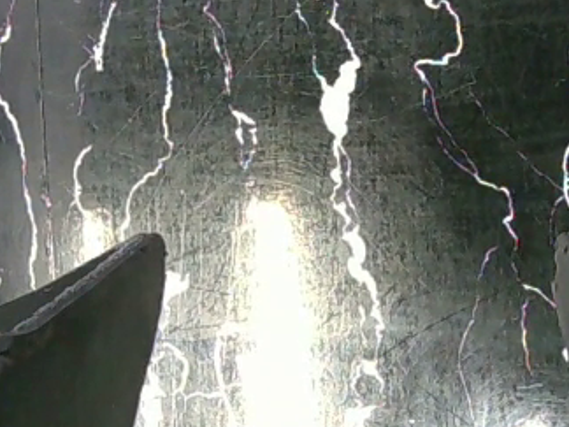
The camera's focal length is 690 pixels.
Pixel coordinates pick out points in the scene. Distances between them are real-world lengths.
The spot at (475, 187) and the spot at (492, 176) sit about 0.7 cm from each other.
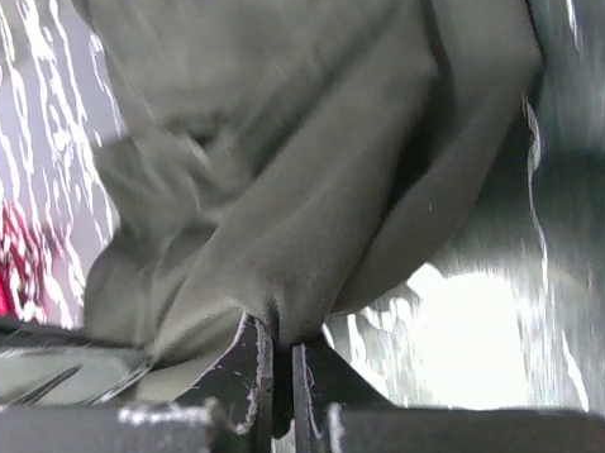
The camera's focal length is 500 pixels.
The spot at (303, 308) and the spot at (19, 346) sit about 18.2 cm from each other.
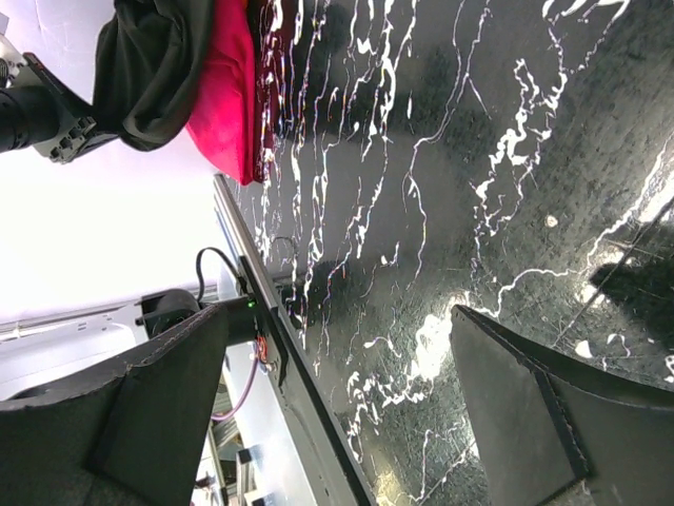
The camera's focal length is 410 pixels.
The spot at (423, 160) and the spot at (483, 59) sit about 5.8 cm from each other.
